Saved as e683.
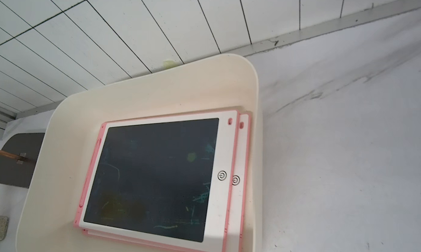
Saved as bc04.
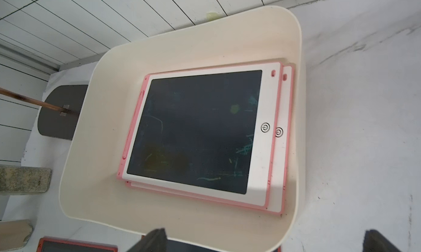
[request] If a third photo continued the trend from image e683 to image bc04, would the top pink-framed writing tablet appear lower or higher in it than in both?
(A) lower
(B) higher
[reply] (B) higher
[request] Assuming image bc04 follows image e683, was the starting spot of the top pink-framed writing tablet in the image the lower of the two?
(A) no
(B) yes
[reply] (B) yes
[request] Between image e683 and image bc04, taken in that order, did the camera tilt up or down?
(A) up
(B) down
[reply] (B) down
